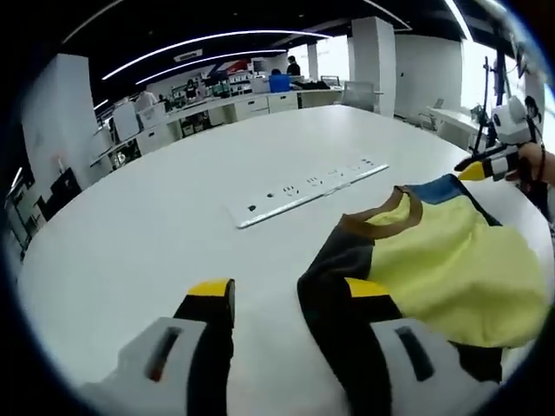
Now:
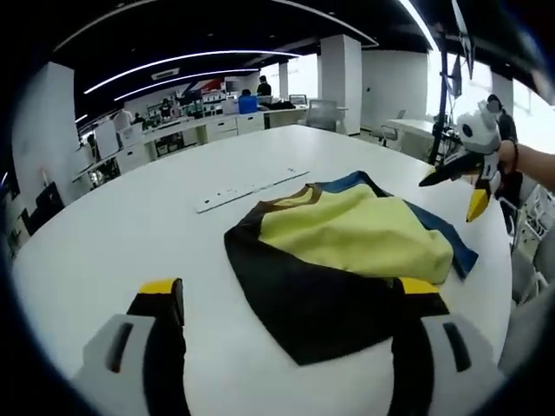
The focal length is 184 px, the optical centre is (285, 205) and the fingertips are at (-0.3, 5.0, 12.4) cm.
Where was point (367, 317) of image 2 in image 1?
out of view
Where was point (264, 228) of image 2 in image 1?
[375, 274]
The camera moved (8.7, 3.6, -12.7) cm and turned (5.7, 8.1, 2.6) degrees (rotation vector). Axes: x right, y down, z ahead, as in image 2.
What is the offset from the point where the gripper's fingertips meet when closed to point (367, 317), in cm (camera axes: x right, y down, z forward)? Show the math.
In image 1: out of view, so can't triangulate
Estimated depth ≈ 14.8 cm
Right of the camera ≈ 8.3 cm
Down from the camera ≈ 11.5 cm
Offset = (right, down, depth) - fingertips = (8.3, 11.5, 14.8) - (-0.3, 5.0, 12.4) = (8.6, 6.5, 2.4) cm
Would closing now pinch that exact spot? no
